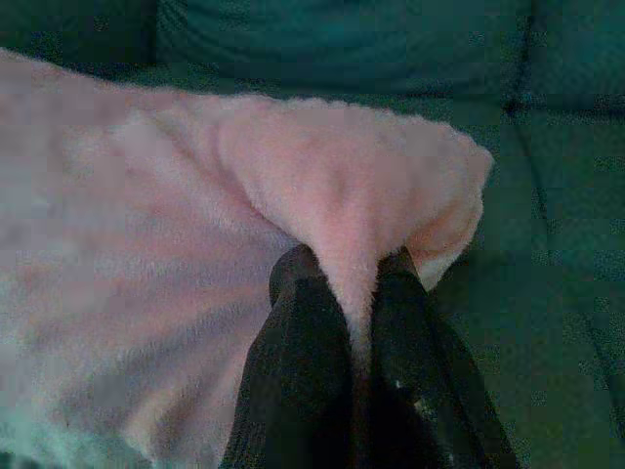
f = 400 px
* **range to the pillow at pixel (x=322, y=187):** 86 mm.
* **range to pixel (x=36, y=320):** 95 mm.
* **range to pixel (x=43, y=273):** 105 mm.
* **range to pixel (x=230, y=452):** 54 mm.
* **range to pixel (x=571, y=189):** 344 mm.
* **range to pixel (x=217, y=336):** 94 mm.
